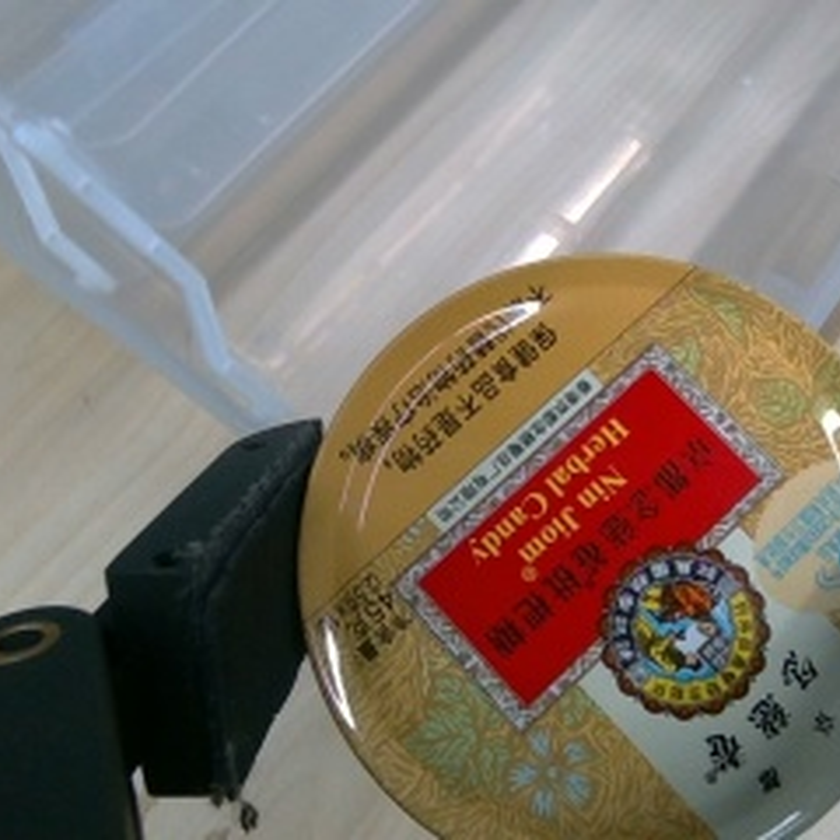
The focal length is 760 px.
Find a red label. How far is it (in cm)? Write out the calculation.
Pixel: (642, 481)
Edges: (472, 644), (707, 423)
Size in pixels = sqrt((707 - 472)^2 + (644 - 423)^2) = 323 px
Physical size ≈ 3.4 cm
Distance from the camera = focal length * physical size / size in pixels = 760 * 3.4 / 323 = 8.0 cm
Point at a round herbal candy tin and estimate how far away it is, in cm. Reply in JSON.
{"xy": [610, 540], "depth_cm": 7.9}
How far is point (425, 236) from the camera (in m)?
0.29
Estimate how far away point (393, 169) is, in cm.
30.0
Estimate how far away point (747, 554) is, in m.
0.08
